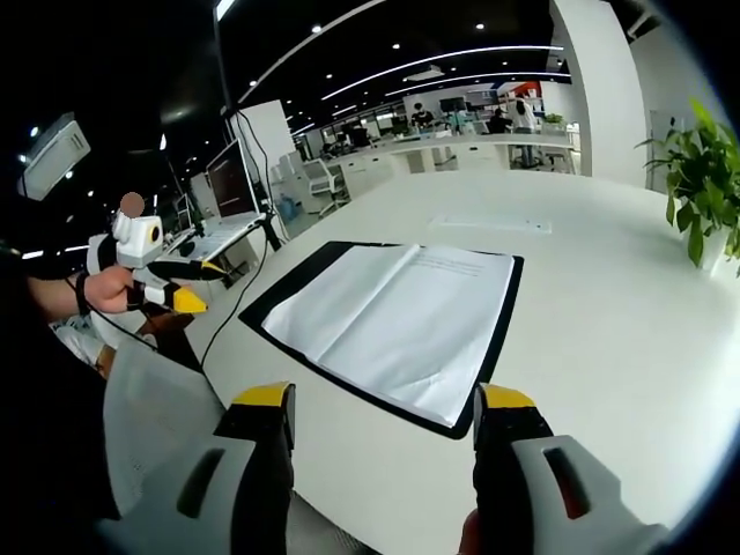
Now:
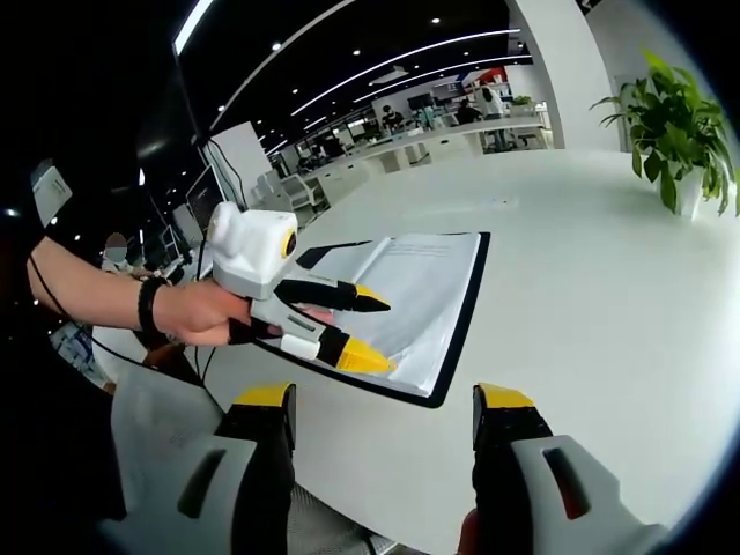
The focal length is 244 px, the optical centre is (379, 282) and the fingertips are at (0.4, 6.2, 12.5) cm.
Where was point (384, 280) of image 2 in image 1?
[412, 293]
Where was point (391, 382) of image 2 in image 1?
[415, 407]
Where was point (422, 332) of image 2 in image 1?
[452, 359]
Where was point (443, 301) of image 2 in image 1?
[474, 328]
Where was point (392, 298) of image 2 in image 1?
[420, 315]
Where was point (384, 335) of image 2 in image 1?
[410, 356]
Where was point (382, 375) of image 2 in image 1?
[406, 399]
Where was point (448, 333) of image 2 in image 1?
[477, 364]
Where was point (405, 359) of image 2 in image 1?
[432, 386]
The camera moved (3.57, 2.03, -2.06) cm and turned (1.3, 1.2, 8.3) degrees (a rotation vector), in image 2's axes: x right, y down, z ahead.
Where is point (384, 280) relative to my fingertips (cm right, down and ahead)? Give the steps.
In image 1: (412, 293)
Lens distortion: small
Corrected for the turn = (412, 293) rotated by (-1.3, -1.2, -8.3) degrees = (408, 294)
Shift in x = 408 − 384 = 24 px
Pixels from centre = 408 − 379 = 29 px
Depth = (focal length × move right − pixels from centre × move ahead) ÷ shift = (244 × 3.57 − 29 × (-2.06)) ÷ 24 = (871.08 − (-59.74)) ÷ 24 = 930.82 ÷ 24 = 38.8 cm
Right of the camera = (x − centre x) × depth ÷ focal length = (384 − 379) × 38.8 ÷ 244 = 0.8 cm
Down from the camera = (y − centre y) × depth ÷ focal length = (280 − 282) × 38.8 ÷ 244 = -0.3 cm
Offset = (right, down, depth) − fingertips = (0.8, -0.3, 38.8) − (0.4, 6.2, 12.5) = (0.4, -6.5, 26.3) cm
Is that point where the fingertips would close? no
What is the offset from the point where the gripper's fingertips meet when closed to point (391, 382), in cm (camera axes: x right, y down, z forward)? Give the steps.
In image 1: (415, 407)
Lens distortion: too large to triangulate
Depth by eye ≈ 23.0 cm
Right of the camera ≈ 1.2 cm
Down from the camera ≈ 10.0 cm
Offset = (right, down, depth) − fingertips = (1.2, 10.0, 23.0) − (0.4, 6.2, 12.5) = (0.8, 3.8, 10.5) cm
Is that point where the fingertips would close? no
